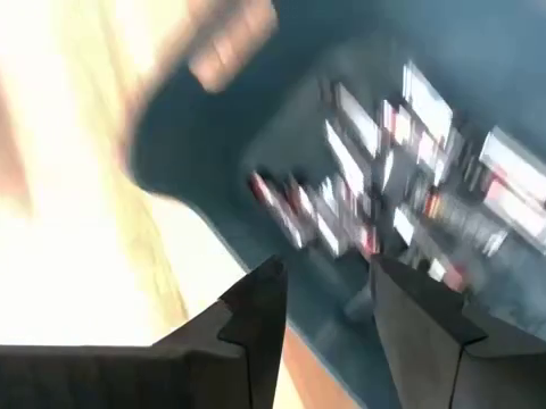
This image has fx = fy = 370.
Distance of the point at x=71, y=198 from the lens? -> 26.7 centimetres
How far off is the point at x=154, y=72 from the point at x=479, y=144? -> 20.7 centimetres
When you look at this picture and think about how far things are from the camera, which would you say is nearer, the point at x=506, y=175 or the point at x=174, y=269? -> The point at x=506, y=175
